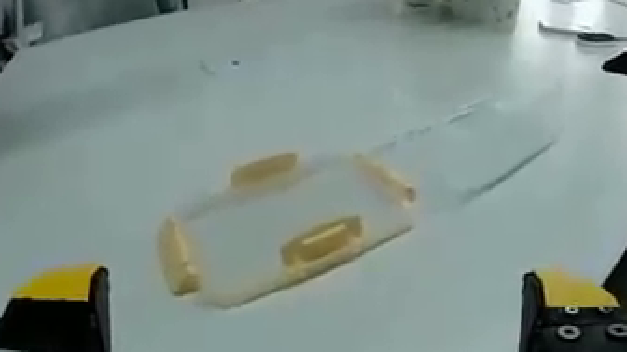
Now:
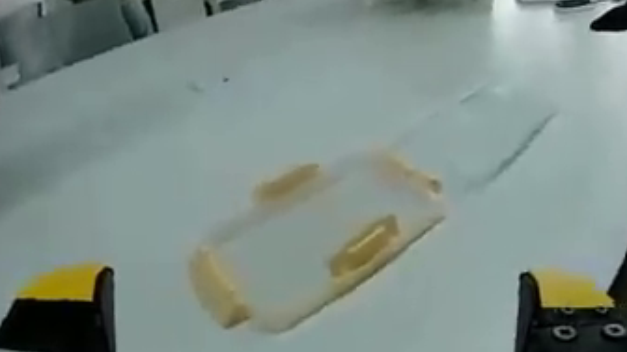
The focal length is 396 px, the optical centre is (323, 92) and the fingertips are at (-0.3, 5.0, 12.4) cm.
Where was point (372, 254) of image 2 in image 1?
[329, 250]
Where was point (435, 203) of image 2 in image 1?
[405, 213]
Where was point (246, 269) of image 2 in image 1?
[207, 245]
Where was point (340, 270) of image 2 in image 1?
[293, 260]
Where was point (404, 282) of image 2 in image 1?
[362, 281]
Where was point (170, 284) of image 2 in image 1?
[136, 247]
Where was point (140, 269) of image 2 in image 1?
[113, 230]
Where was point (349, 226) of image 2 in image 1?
[312, 220]
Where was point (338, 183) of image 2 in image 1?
[311, 177]
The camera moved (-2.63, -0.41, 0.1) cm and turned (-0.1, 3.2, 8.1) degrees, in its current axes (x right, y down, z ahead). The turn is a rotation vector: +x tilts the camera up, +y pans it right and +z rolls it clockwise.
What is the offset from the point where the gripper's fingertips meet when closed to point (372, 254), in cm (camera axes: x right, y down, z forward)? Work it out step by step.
Match in image 1: (329, 250)
Lens distortion: small
Corrected for the turn = (329, 250) rotated by (0.1, -3.2, -8.1) degrees = (329, 248)
Shift in x = 329 - 372 = -43 px
Pixels from centre = 329 - 323 = 6 px
Depth = (focal length × move right - pixels from centre × move ahead) / shift = (396 × (-2.63) - 6 × 0.1) / (-43) = (-1041.48 - 0.6) / (-43) = -1042.08 / (-43) = 24.2 cm
Right of the camera ≈ 3.2 cm
Down from the camera ≈ 10.6 cm
Offset = (right, down, depth) - fingertips = (3.2, 10.6, 24.2) - (-0.3, 5.0, 12.4) = (3.5, 5.6, 11.8) cm
Between the fingers? no
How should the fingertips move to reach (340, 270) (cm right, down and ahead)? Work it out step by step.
Match in image 1: (293, 260)
Lens distortion: significant, but it mostly cancels in the depth
Corrected for the turn = (293, 260) rotated by (0.1, -3.2, -8.1) degrees = (295, 264)
Shift in x = 295 - 340 = -45 px
Pixels from centre = 295 - 323 = -28 px
Depth = (focal length × move right - pixels from centre × move ahead) / shift = (396 × (-2.63) - (-28) × 0.1) / (-45) = (-1041.48 - (-2.8)) / (-45) = -1038.68 / (-45) = 23.1 cm
Right of the camera ≈ 1.1 cm
Down from the camera ≈ 11.3 cm
Offset = (right, down, depth) - fingertips = (1.1, 11.3, 23.1) - (-0.3, 5.0, 12.4) = (1.4, 6.3, 10.7) cm
Between the fingers? no
